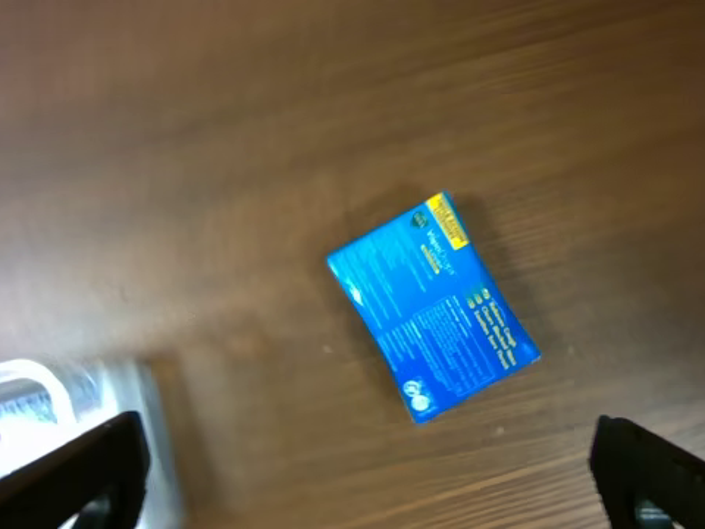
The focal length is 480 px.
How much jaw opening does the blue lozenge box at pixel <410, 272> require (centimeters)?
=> It's about 7.4 centimeters across.
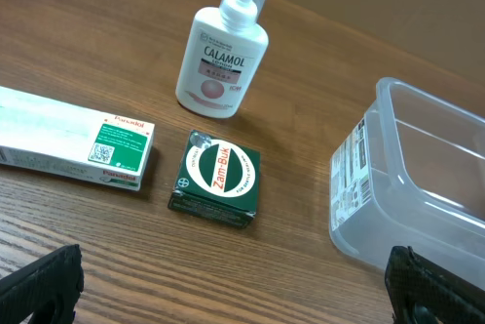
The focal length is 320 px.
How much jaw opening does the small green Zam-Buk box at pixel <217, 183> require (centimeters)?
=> It's about 6.1 centimeters across.
